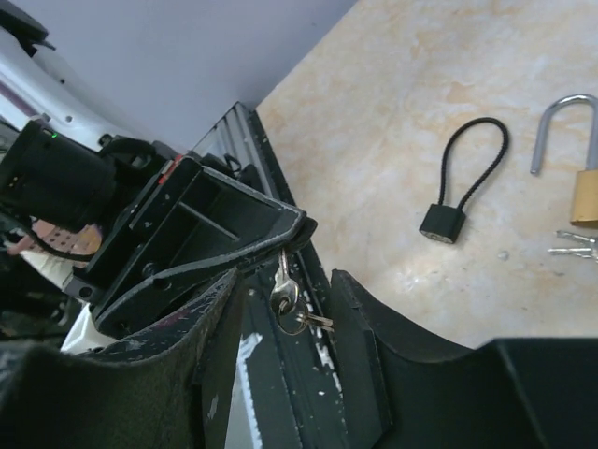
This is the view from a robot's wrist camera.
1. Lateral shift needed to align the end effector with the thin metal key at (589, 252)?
Right: 225 millimeters.
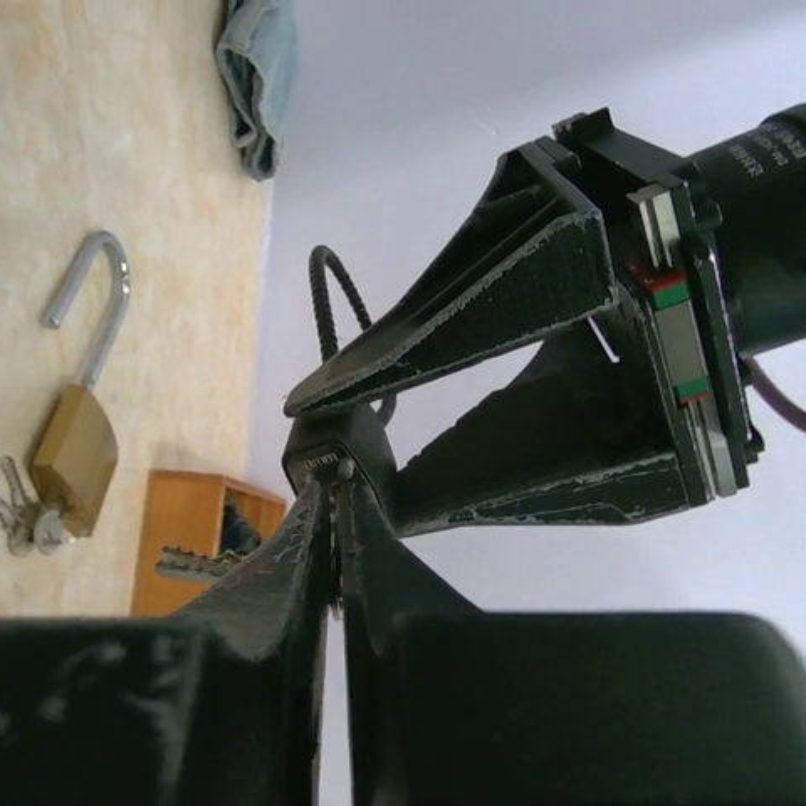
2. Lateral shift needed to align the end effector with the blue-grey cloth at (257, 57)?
Left: 68 millimeters.
